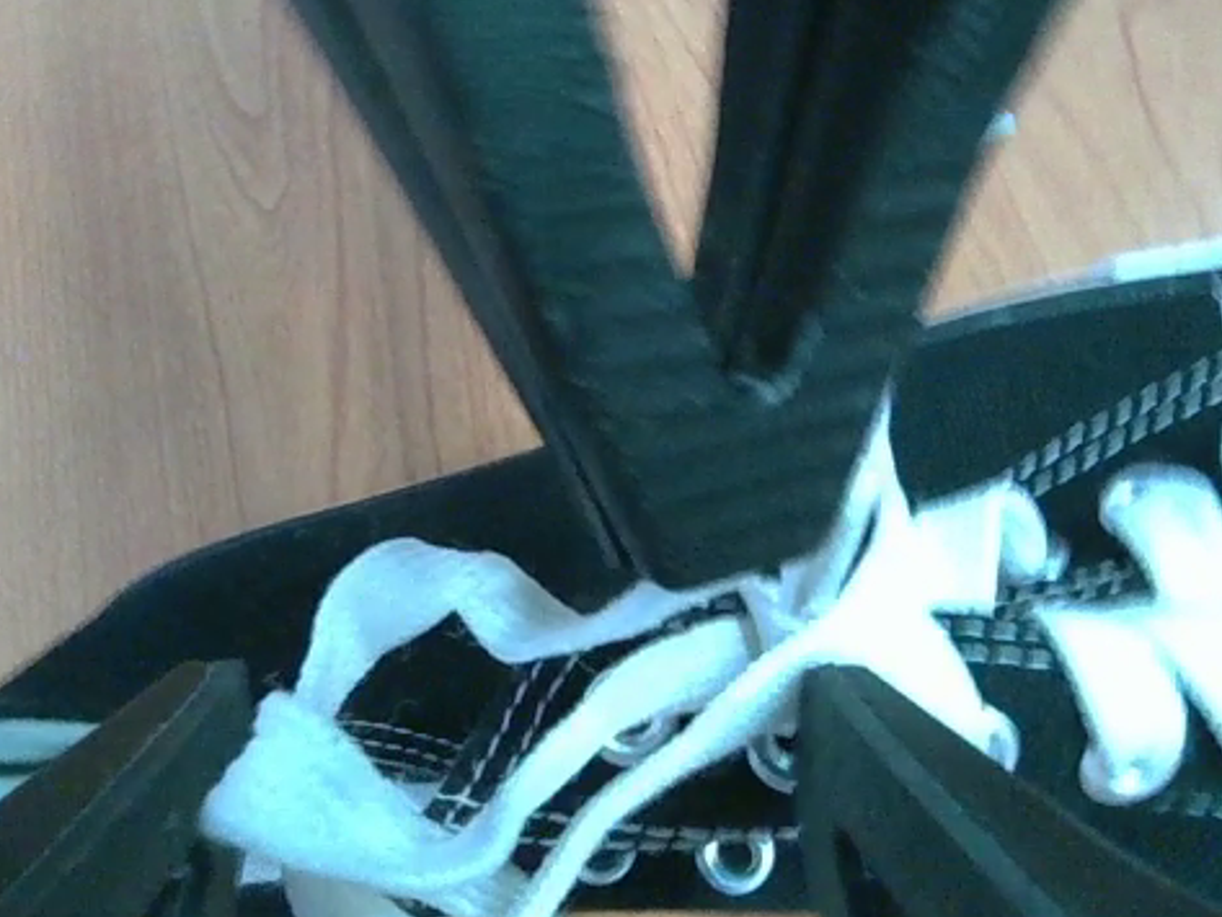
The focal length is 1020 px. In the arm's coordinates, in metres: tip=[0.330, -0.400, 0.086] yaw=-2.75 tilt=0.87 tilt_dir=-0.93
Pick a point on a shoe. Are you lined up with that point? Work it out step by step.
Shoe: pixel (1094, 541)
Where the gripper would land if lowered vertically: (546, 734)
Error right in the picture ≈ 0.060 m
Error up in the picture ≈ 0.023 m
Picture right, in the arm's axes = (cos(yaw), sin(yaw)) = (cos(-2.75), sin(-2.75)) = (-0.924, -0.382)
Picture up, in the arm's axes = (-sin(yaw), cos(yaw)) = (0.382, -0.924)
Move = error right · picture right + error up · picture up = 0.060 · (-0.924, -0.382) + 0.023 · (0.382, -0.924) = (-0.047, -0.044) m
Target = tip + move = (0.330, -0.400) + (-0.047, -0.044) = (0.283, -0.444) m
Distance to move = √((-0.047)² + (-0.044)²) = 0.064 m
Lined up (within 0.02 m)? 0.064 ≥ 0.02, so no
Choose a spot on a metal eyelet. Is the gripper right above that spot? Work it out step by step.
Metal eyelet: pixel (732, 866)
Where the gripper would land if lowered vertically: (546, 734)
Error right in the picture ≈ 0.015 m
Error up in the picture ≈ -0.014 m
Picture right, in the arm's axes = (cos(yaw), sin(yaw)) = (cos(-2.75), sin(-2.75)) = (-0.924, -0.382)
Picture up, in the arm's axes = (-sin(yaw), cos(yaw)) = (0.382, -0.924)
Move = error right · picture right + error up · picture up = 0.015 · (-0.924, -0.382) + (-0.014) · (0.382, -0.924) = (-0.019, 0.007) m
Target = tip + move = (0.330, -0.400) + (-0.019, 0.007) = (0.311, -0.393) m
Distance to move = √((-0.019)² + 0.007²) = 0.02025 m
Lined up (within 0.02 m)? 0.02025 ≥ 0.02, so no
